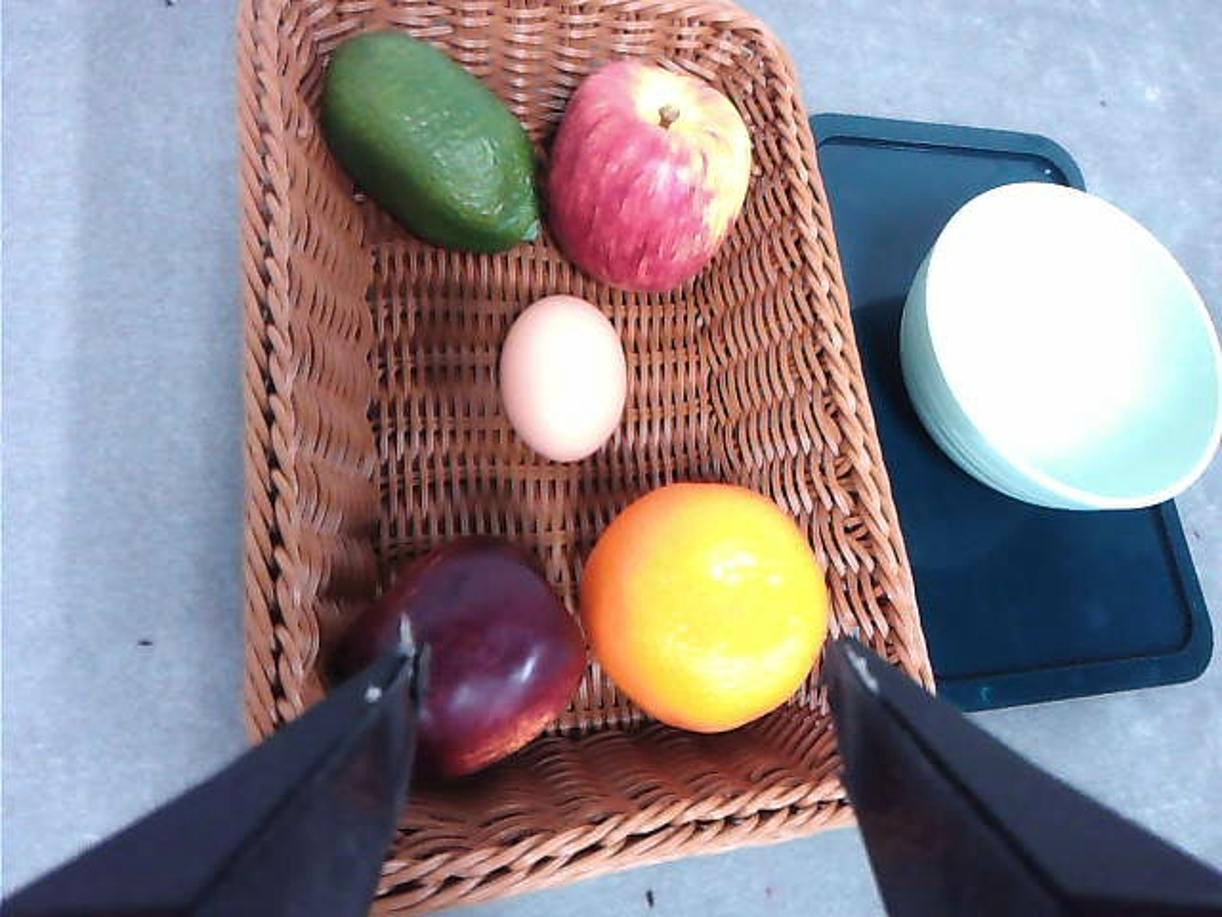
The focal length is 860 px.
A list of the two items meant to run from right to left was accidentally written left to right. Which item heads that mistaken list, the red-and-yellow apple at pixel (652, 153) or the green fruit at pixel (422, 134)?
the green fruit
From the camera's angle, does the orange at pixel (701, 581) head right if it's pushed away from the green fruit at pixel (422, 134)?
yes
